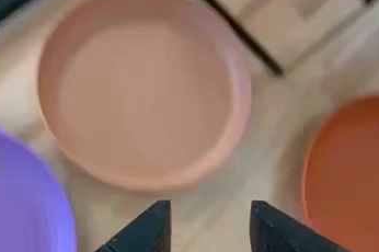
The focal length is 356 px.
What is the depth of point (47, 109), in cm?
29.5
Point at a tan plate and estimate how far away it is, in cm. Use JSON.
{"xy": [143, 85], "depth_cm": 32.6}
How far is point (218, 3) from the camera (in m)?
0.358
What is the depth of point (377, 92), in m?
0.379
